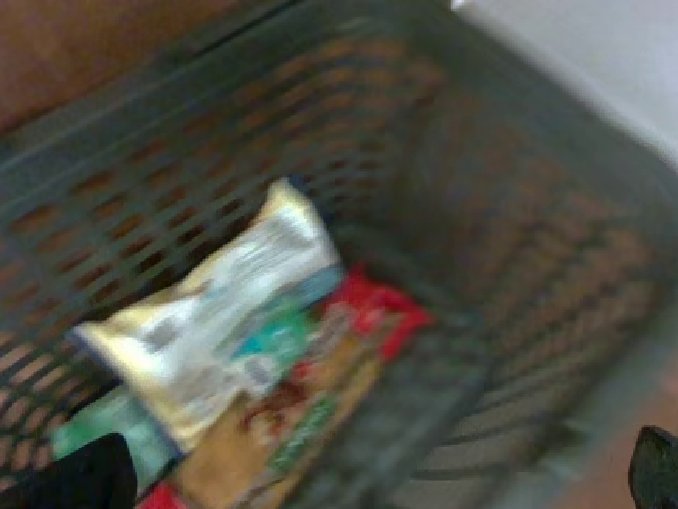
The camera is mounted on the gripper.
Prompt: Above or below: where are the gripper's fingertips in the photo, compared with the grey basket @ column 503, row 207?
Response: below

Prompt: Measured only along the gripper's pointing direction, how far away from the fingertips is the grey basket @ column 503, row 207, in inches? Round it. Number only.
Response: 11

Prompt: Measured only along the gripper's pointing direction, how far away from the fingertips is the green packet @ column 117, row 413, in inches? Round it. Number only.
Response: 9

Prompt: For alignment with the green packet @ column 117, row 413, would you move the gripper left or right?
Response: left

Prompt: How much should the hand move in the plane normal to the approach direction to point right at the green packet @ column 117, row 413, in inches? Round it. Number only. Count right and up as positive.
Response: (-8, -8)

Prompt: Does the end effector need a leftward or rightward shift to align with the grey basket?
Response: right

